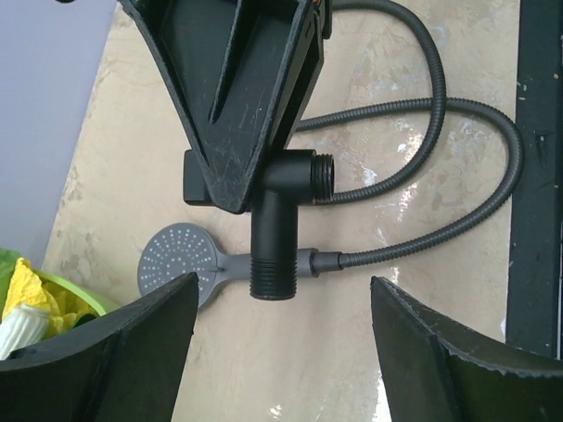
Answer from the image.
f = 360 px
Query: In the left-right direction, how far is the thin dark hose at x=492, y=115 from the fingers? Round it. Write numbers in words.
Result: Right by nineteen centimetres
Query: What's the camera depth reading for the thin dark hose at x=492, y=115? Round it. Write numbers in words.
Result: Thirty-five centimetres
